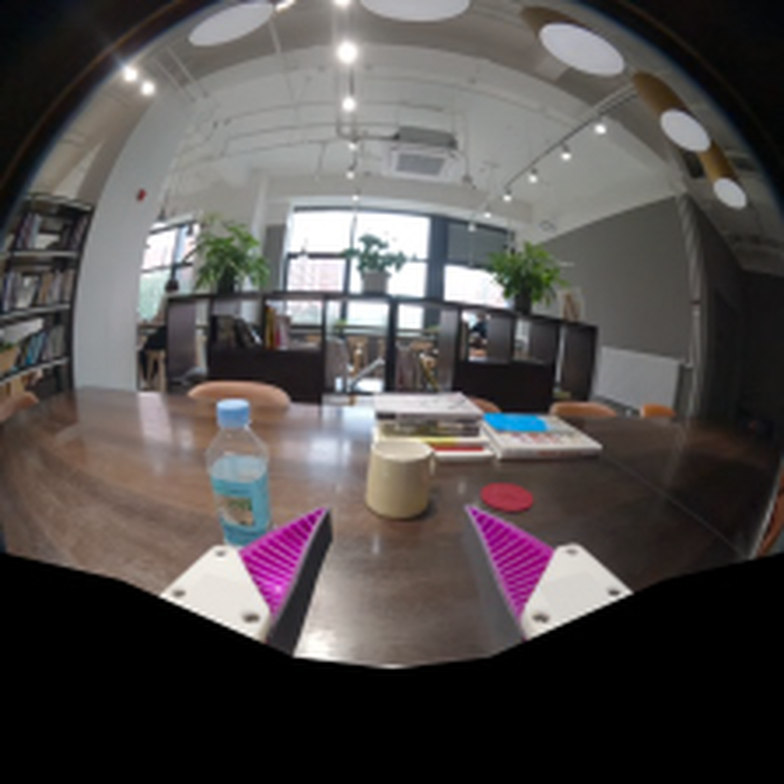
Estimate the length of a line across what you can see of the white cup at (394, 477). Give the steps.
True size ≈ 7.8 cm
Endpoints: (368, 474), (427, 481)
Size in the image = √((427 - 368)² + (481 - 474)²) = 59 px
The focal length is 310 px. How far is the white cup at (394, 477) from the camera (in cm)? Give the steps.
Distance = focal length · true size / size in the image = 310 · 7.8 / 59 = 41.0 cm
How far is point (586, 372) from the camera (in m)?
1.923
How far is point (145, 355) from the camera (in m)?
2.525
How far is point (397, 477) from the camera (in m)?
0.377
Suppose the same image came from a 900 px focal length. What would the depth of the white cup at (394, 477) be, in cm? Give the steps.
Distance = focal length · true size / size in the image = 900 · 7.8 / 59 = 119.0 cm
